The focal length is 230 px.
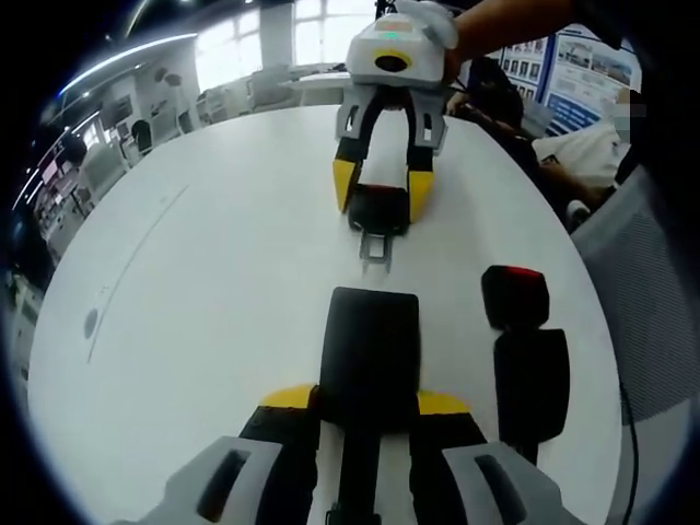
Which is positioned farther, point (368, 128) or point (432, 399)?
point (368, 128)

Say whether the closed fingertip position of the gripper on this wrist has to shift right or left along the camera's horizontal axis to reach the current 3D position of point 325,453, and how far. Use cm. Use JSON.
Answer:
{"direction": "left", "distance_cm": 2.3}

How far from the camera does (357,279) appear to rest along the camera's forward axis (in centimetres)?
17.4

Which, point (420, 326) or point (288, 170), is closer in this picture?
point (420, 326)

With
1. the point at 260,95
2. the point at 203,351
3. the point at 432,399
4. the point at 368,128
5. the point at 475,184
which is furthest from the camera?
the point at 260,95

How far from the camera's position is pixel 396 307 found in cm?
12.2

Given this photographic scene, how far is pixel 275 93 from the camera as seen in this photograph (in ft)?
6.844

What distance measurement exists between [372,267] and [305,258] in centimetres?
5.4

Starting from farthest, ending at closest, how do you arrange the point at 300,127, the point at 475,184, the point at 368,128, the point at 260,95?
the point at 260,95 > the point at 300,127 > the point at 475,184 > the point at 368,128

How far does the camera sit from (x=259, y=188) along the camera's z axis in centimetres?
24.8

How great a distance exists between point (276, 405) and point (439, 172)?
315 millimetres

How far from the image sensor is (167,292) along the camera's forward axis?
0.531 feet

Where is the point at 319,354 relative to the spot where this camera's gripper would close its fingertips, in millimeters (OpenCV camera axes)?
(-28, -13, 25)

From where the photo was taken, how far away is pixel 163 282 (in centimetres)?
16.8

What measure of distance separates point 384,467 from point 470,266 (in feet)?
0.546

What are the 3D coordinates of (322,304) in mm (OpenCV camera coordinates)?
(-26, 15, 161)

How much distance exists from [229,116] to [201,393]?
187.94 inches

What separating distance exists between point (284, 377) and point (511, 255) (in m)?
0.224

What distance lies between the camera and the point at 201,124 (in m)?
2.649

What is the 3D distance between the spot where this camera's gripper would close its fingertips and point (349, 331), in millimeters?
35

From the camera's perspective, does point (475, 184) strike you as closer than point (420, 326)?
No

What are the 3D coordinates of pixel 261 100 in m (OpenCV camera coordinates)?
(-1.274, -2.395, 2.137)

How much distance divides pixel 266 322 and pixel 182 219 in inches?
8.00

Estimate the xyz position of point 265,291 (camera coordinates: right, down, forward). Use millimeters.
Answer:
(-71, 6, 166)

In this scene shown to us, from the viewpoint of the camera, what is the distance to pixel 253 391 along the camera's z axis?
4.87 inches

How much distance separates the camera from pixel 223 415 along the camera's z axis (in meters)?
0.112

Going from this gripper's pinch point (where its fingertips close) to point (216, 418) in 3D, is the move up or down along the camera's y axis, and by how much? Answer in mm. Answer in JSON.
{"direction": "down", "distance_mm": 28}
